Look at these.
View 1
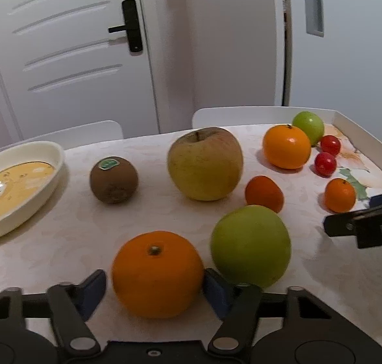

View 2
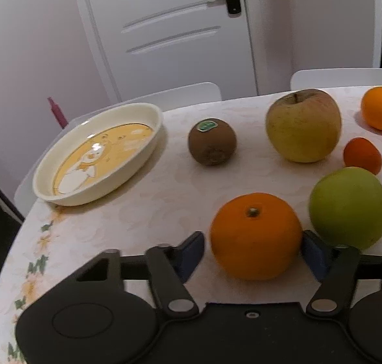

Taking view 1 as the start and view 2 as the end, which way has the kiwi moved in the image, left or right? right
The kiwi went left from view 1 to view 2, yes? no
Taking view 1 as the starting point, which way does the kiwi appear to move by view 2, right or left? right
